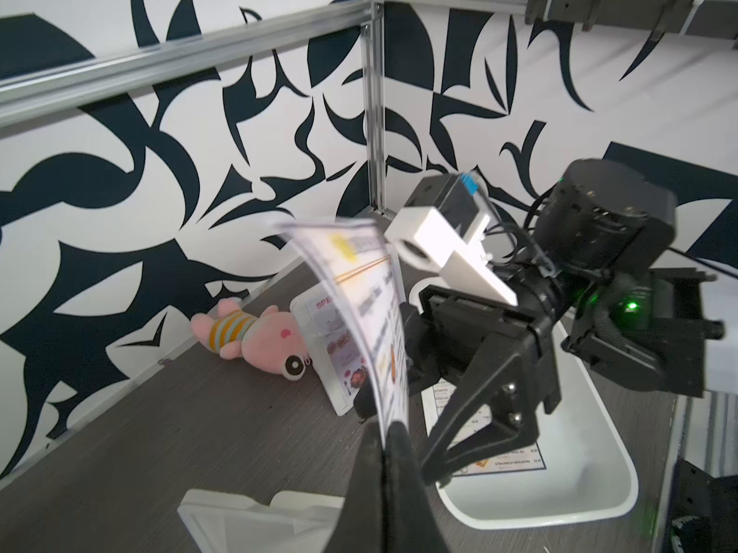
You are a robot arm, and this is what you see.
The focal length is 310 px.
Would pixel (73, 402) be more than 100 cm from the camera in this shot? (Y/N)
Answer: N
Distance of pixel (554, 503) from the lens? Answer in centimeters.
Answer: The depth is 41.3 cm.
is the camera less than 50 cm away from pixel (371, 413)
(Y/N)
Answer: Y
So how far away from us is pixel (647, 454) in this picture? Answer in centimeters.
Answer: I'd say 44.1 cm.
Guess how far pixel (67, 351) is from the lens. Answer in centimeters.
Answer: Maybe 48.7 cm.
